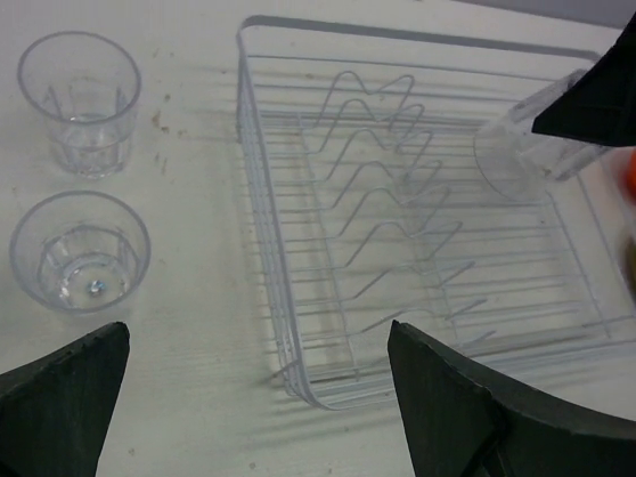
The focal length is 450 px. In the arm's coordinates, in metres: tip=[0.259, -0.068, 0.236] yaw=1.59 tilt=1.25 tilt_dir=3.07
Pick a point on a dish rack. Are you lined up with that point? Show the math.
Dish rack: at (383, 227)
Going straight down, the gripper lands at: (187, 416)
Offset right in the picture ≈ 0.184 m
Offset up in the picture ≈ 0.189 m
Picture right, in the arm's axes = (cos(yaw), sin(yaw)) = (cos(1.59), sin(1.59)) = (-0.019, 1.000)
Picture up, in the arm's axes = (-sin(yaw), cos(yaw)) = (-1.000, -0.019)
Move = offset right · picture right + offset up · picture up = 0.184 · (-0.019, 1.000) + 0.189 · (-1.000, -0.019) = (-0.192, 0.180) m
Target = tip + move = (0.259, -0.068) + (-0.192, 0.180) = (0.067, 0.112) m
Distance to move = √((-0.192)² + 0.180²) = 0.263 m
Lined up (within 0.02 m)? 0.263 ≥ 0.02, so no
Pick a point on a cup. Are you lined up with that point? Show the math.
Cup: at (80, 79)
Going straight down, the gripper lands at: (187, 416)
Offset right in the picture ≈ -0.112 m
Offset up in the picture ≈ 0.259 m
Picture right, in the arm's axes = (cos(yaw), sin(yaw)) = (cos(1.59), sin(1.59)) = (-0.019, 1.000)
Picture up, in the arm's axes = (-sin(yaw), cos(yaw)) = (-1.000, -0.019)
Move = offset right · picture right + offset up · picture up = -0.112 · (-0.019, 1.000) + 0.259 · (-1.000, -0.019) = (-0.257, -0.117) m
Target = tip + move = (0.259, -0.068) + (-0.257, -0.117) = (0.002, -0.185) m
Distance to move = √((-0.257)² + (-0.117)²) = 0.282 m
Lined up (within 0.02 m)? 0.282 ≥ 0.02, so no
